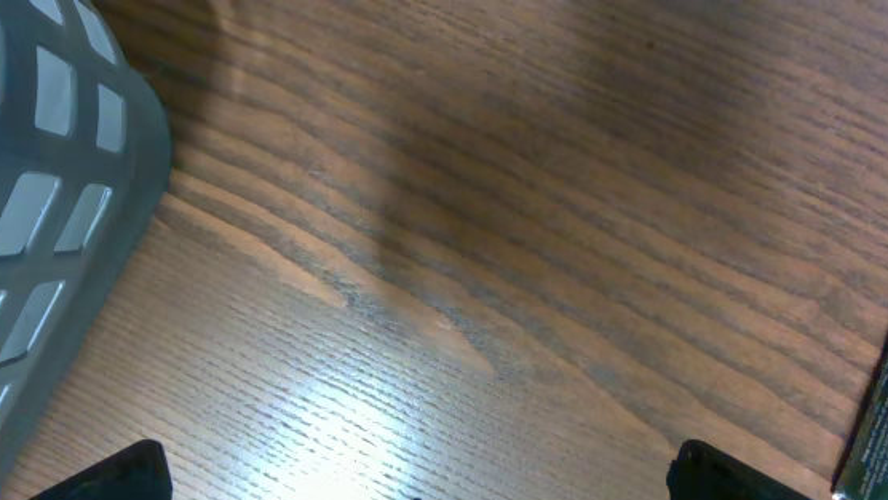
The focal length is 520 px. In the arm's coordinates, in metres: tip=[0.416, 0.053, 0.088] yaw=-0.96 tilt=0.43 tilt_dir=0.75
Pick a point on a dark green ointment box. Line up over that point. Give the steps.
Dark green ointment box: at (877, 492)
Going straight down, the gripper lands at: (429, 371)
Gap right in the picture ~ 0.151 m
Gap up in the picture ~ -0.035 m
Picture right, in the arm's axes = (cos(yaw), sin(yaw)) = (cos(-0.96), sin(-0.96)) = (0.574, -0.819)
Picture up, in the arm's axes = (-sin(yaw), cos(yaw)) = (0.819, 0.574)
Move = gap right * picture right + gap up * picture up = 0.151 * (0.574, -0.819) + (-0.035) * (0.819, 0.574) = (0.058, -0.144) m
New position = tip + move = (0.416, 0.053) + (0.058, -0.144) = (0.474, -0.091) m
Distance to move = sqrt(0.058**2 + (-0.144)**2) = 0.155 m
Lined up already (within 0.02 m)? 0.155 >= 0.02, so no
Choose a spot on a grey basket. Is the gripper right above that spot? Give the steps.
Grey basket: at (35, 133)
Going straight down, the gripper lands at: (429, 371)
Gap right in the picture ~ -0.090 m
Gap up in the picture ~ 0.069 m
Picture right, in the arm's axes = (cos(yaw), sin(yaw)) = (cos(-0.96), sin(-0.96)) = (0.574, -0.819)
Picture up, in the arm's axes = (-sin(yaw), cos(yaw)) = (0.819, 0.574)
Move = gap right * picture right + gap up * picture up = -0.090 * (0.574, -0.819) + 0.069 * (0.819, 0.574) = (0.005, 0.113) m
New position = tip + move = (0.416, 0.053) + (0.005, 0.113) = (0.421, 0.166) m
Distance to move = sqrt(0.005**2 + 0.113**2) = 0.113 m
Lined up (within 0.02 m)? 0.113 >= 0.02, so no
